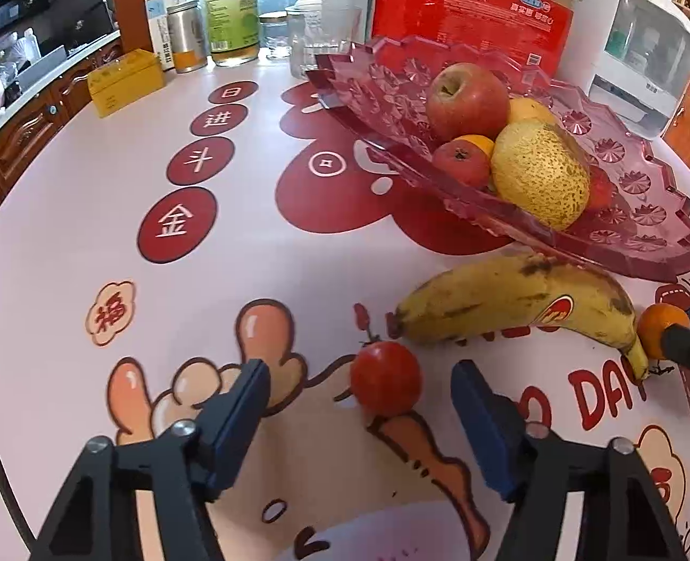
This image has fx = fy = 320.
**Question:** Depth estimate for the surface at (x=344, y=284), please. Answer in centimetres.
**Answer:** 15.5 centimetres.

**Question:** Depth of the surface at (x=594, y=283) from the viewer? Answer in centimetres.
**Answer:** 12.0 centimetres, roughly.

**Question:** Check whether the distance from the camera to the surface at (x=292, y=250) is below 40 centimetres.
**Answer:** yes

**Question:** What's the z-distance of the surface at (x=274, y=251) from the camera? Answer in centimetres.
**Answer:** About 16.5 centimetres.

